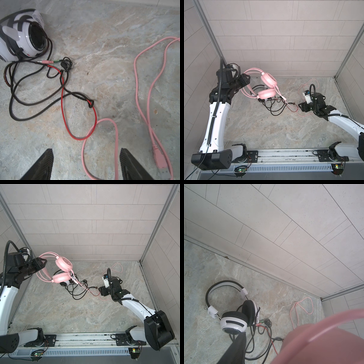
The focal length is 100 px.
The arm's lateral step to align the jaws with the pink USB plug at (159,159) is 135 mm right.
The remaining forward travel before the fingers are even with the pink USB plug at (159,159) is 52 mm.
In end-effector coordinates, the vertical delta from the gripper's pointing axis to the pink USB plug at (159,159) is 88 mm down.
